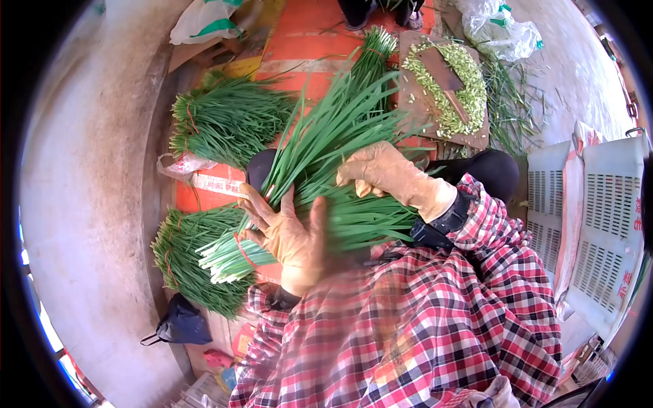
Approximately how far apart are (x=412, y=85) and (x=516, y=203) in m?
0.726

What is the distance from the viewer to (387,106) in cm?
68.8

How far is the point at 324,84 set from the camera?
710mm

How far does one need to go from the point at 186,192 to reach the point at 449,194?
1025mm

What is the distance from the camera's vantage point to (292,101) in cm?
70.7

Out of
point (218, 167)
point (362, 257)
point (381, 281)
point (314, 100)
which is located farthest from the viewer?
point (218, 167)

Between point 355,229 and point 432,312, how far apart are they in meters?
0.193

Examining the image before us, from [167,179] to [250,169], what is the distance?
0.856 meters

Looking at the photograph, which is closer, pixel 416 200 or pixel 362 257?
pixel 416 200

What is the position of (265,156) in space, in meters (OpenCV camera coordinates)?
(-0.137, -0.088, 0.362)

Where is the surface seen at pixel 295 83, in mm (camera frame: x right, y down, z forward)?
(-175, -474, 709)

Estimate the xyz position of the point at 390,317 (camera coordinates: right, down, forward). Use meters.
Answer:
(0.056, 0.125, 0.202)

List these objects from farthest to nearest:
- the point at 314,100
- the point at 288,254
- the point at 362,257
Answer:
the point at 314,100 > the point at 362,257 > the point at 288,254

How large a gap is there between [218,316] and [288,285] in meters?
0.983

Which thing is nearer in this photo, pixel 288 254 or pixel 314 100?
pixel 288 254

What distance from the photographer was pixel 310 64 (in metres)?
0.711

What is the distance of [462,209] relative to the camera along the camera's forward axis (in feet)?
0.816

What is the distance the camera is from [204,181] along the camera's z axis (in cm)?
80.3

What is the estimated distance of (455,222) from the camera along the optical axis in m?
0.256

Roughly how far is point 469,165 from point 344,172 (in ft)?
0.986

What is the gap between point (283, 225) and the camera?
0.298 meters

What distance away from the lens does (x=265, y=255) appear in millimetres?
341
